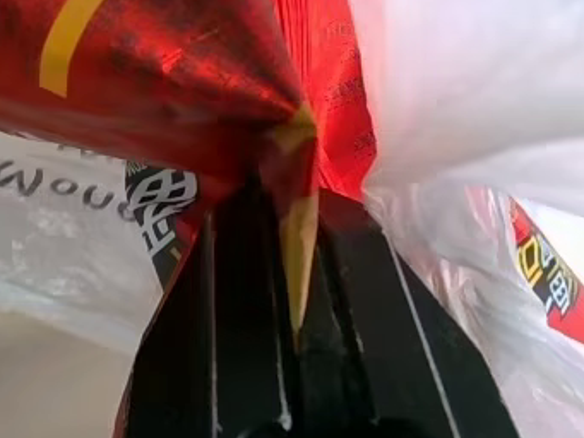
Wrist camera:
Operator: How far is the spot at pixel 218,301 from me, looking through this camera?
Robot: around 2.6 inches
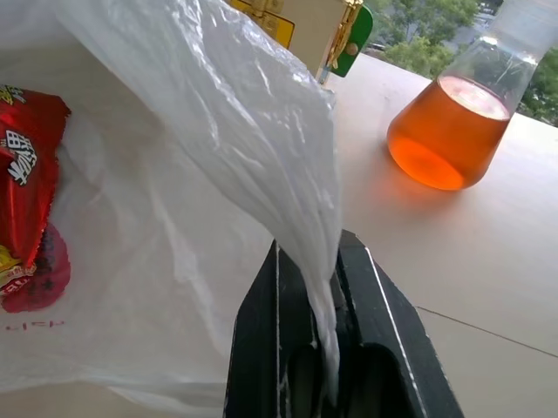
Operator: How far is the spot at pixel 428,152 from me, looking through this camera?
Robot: around 11.3 inches
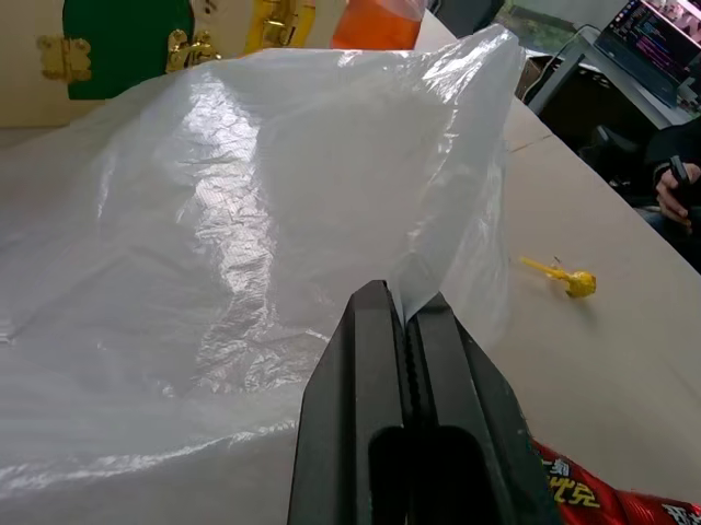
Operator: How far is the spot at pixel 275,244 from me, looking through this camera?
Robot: around 5.4 inches
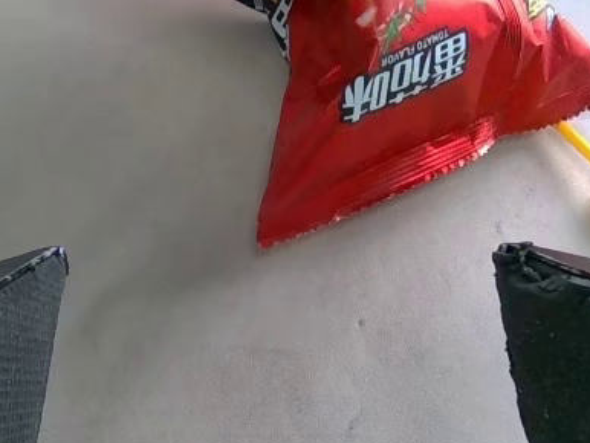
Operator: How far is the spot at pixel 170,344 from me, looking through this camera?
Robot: around 5.4 inches
